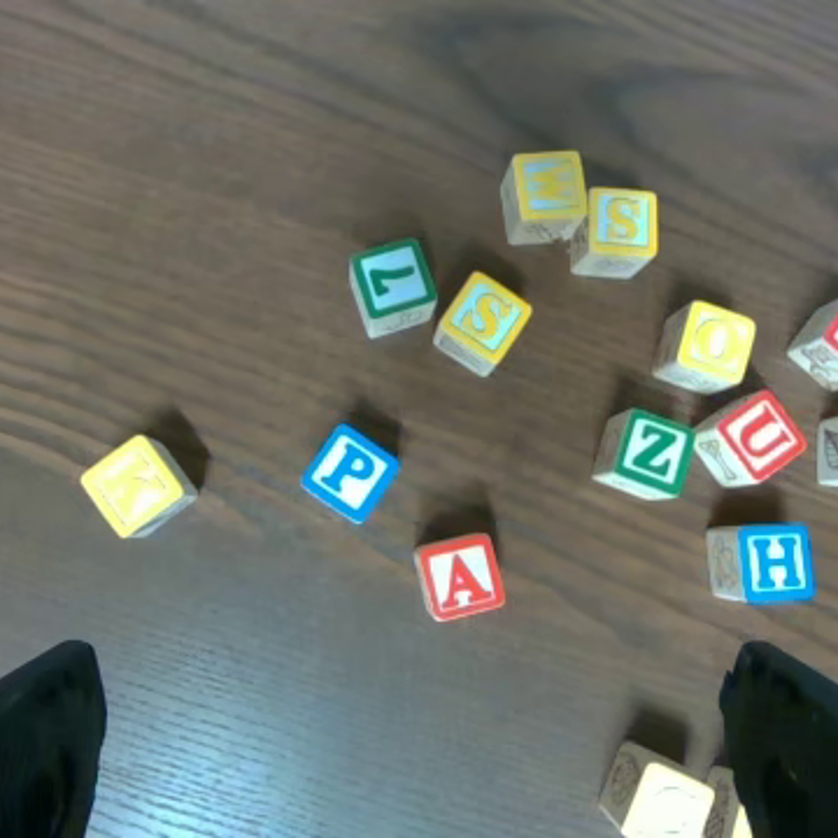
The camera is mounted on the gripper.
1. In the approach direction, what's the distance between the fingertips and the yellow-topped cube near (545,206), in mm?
263 millimetres
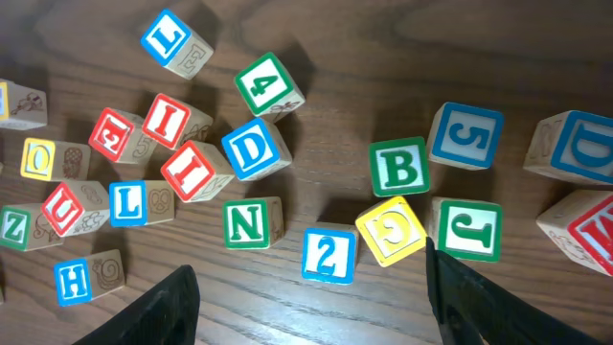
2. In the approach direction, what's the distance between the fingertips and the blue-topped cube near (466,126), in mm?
87 millimetres
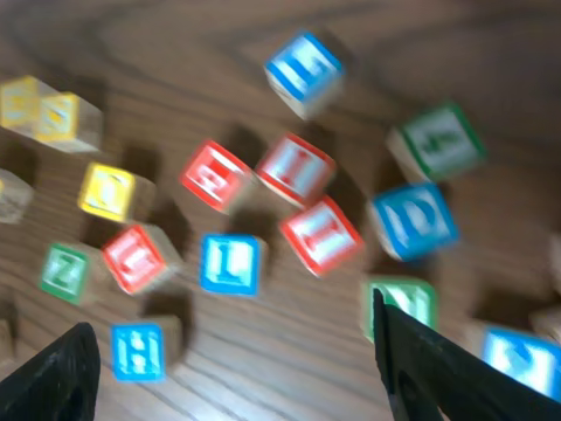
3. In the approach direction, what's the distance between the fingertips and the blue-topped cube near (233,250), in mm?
106 millimetres
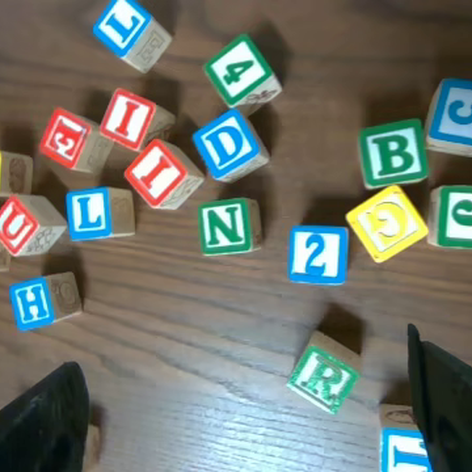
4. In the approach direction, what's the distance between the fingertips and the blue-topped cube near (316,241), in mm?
131 millimetres
